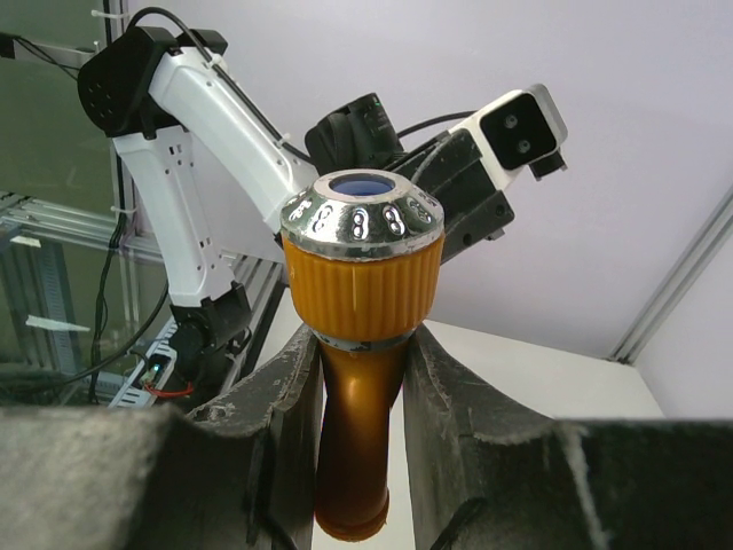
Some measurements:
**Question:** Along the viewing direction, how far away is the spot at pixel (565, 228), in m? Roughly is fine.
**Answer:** It's 0.81 m away.

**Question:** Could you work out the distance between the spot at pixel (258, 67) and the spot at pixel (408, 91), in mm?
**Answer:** roughly 237 mm

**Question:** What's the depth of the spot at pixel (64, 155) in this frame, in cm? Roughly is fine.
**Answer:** Its depth is about 81 cm.

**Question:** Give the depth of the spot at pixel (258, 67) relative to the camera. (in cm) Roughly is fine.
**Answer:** Its depth is about 69 cm.

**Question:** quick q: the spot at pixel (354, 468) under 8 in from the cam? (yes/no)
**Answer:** yes

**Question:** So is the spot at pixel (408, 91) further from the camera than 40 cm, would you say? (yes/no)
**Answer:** yes

